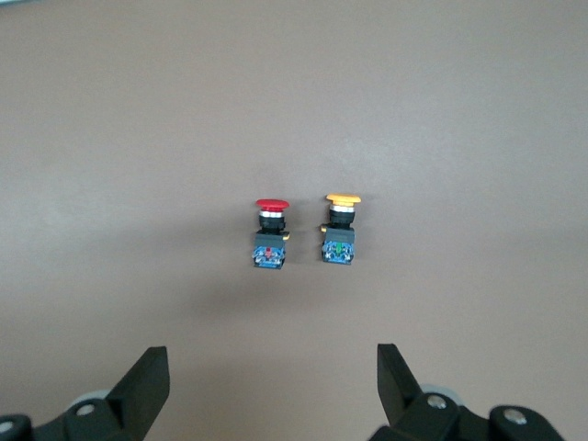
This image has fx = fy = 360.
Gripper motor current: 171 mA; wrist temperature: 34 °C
Operator: Tell me the distance between the camera and the point at [201, 70].
Robot: 0.416 m
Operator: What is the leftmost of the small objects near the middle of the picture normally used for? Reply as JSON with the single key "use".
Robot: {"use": "pressing by hand to switch or stop a machine or circuit"}
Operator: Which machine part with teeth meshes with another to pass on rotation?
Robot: A gear
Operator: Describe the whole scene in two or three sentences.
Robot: Two push-button switches lie side by side on a plain, pale grey-beige surface, one with a red top and one with a yellow top. Both have black and blue bodies. Two black gripper fingers reach in from the bottom corners.
Operator: Depth reading at the point at [389, 118]?
Robot: 0.408 m
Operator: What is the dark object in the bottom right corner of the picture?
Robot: It is one of the robot gripper's black fingers.
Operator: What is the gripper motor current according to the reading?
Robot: The gripper motor current is 171 mA.
